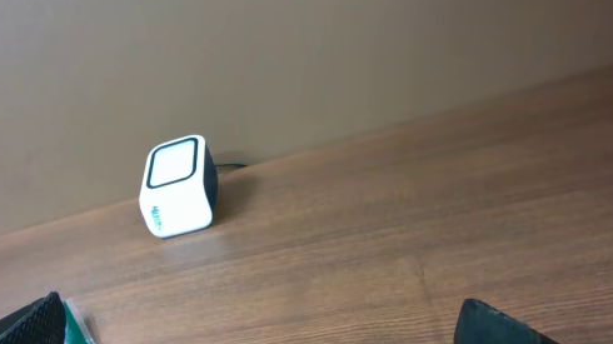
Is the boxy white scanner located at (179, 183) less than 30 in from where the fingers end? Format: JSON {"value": true}
